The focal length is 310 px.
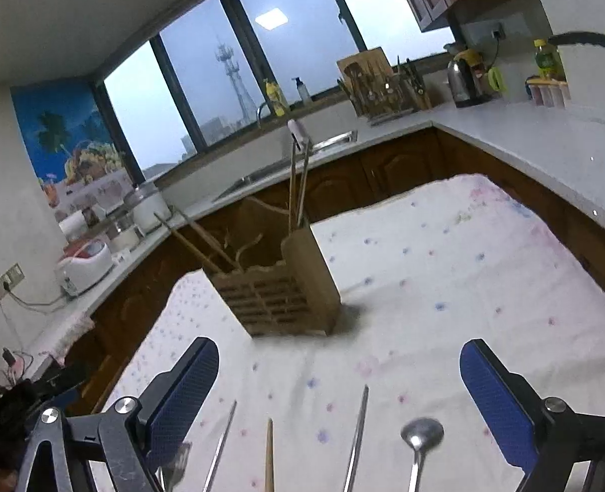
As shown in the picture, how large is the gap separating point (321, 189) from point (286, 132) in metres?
0.65

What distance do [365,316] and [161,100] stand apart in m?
2.38

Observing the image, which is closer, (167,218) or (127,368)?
(127,368)

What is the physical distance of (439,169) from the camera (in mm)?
1289

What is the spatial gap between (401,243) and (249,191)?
1.09 metres

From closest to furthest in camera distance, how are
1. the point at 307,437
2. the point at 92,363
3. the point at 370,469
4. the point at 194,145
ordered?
1. the point at 370,469
2. the point at 307,437
3. the point at 92,363
4. the point at 194,145

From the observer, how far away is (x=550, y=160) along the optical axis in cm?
40.4

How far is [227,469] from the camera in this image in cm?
26.1

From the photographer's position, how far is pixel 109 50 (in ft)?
5.71

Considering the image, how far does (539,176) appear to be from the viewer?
1.326ft

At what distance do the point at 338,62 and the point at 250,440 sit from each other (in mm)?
1827

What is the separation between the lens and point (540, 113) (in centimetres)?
66.2

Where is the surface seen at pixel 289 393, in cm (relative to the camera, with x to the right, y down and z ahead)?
(-1.8, 17.0, 32.9)

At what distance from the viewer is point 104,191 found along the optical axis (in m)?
1.97

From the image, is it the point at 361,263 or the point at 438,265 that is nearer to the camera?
the point at 438,265

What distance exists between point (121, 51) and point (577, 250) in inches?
113.99

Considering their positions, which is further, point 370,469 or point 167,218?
point 167,218

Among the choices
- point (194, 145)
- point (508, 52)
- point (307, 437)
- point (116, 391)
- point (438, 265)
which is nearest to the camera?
point (307, 437)

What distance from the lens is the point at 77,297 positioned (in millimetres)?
1307

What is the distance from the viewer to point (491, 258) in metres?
0.36

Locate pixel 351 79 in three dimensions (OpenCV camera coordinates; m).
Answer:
(0.248, -0.910, 1.493)

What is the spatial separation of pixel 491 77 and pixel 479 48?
0.77m

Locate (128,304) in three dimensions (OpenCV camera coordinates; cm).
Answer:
(-79.1, 25.6, 121.4)
